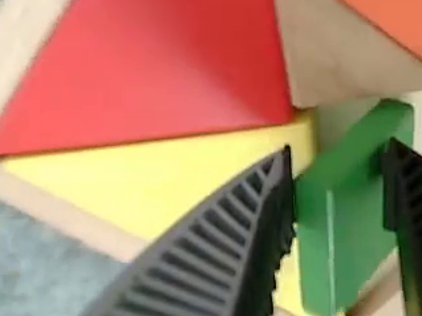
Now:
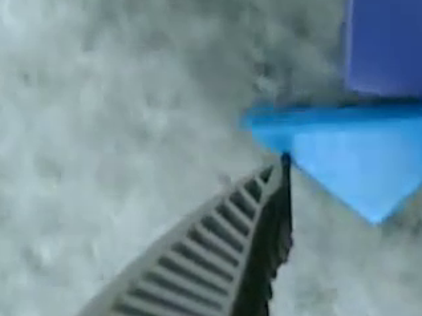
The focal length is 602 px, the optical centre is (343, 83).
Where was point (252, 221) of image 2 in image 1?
on the gripper
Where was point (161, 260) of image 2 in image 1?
on the gripper
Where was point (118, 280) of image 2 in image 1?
on the gripper
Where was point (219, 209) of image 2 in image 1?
on the gripper
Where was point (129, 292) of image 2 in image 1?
on the gripper
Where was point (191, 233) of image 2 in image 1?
on the gripper
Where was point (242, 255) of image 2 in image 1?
on the gripper
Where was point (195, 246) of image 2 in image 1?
on the gripper
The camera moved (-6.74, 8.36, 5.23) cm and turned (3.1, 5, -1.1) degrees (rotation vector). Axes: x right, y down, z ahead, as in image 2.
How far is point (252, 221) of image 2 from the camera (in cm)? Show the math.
In image 1: it moves with the camera, so can't triangulate
Depth by eye ≈ 10.4 cm
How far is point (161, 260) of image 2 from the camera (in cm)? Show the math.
In image 1: it moves with the camera, so can't triangulate
Depth by eye ≈ 9.3 cm
